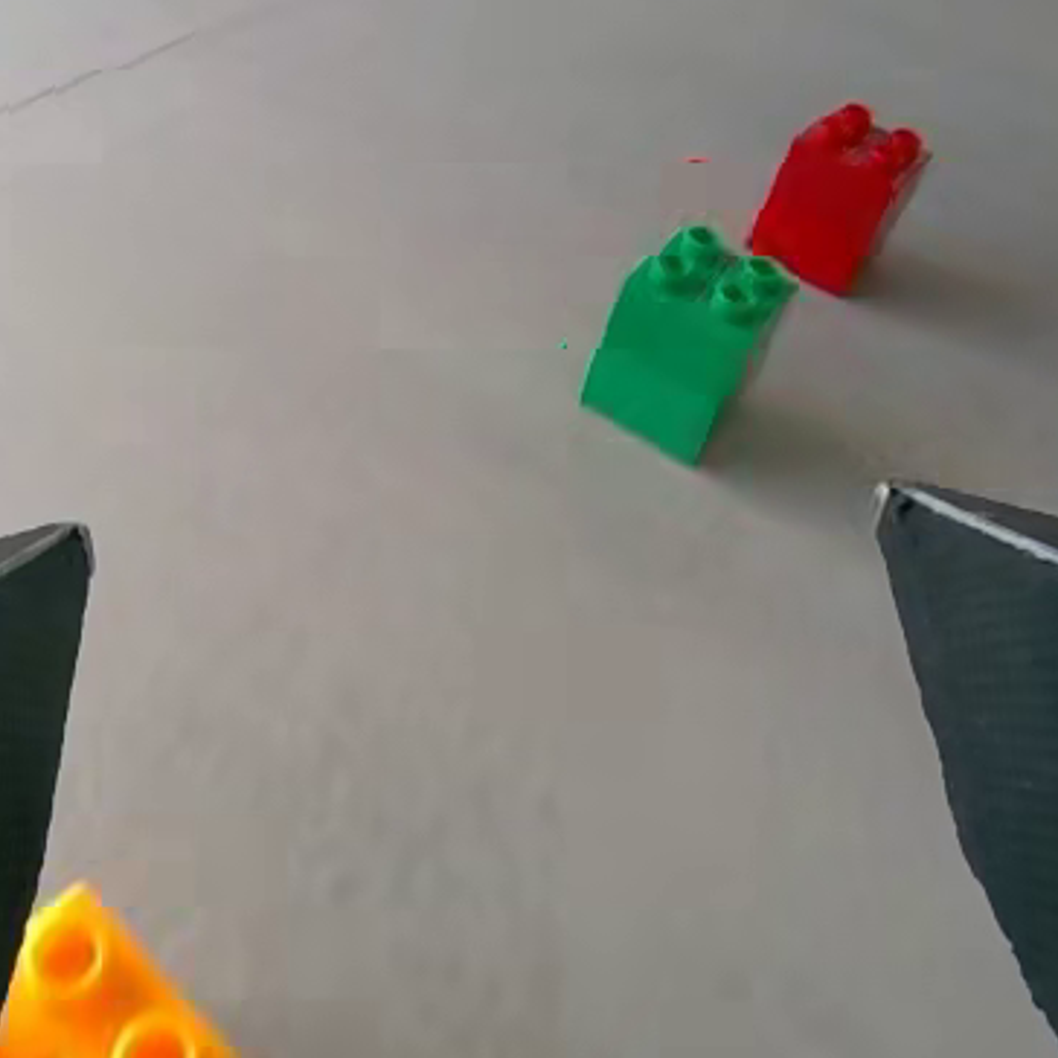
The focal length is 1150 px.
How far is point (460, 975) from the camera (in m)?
0.174
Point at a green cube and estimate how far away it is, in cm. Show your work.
Position in the image: (693, 315)
Edge pixels: (636, 431), (728, 247)
Span in the image = sqrt((728 - 636)^2 + (431 - 247)^2) = 206 px
Actual span: about 4.6 cm
Distance = focal length * actual span / span in the image = 1150 * 4.6 / 206 = 25.7 cm
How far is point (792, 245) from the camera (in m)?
0.320
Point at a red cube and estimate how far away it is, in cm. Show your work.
Position in the image: (850, 170)
Edge pixels: (781, 165), (889, 222)
Span in the image = sqrt((889 - 781)^2 + (222 - 165)^2) = 122 px
Actual span: about 3.2 cm
Distance = focal length * actual span / span in the image = 1150 * 3.2 / 122 = 30.2 cm
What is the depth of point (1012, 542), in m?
0.083
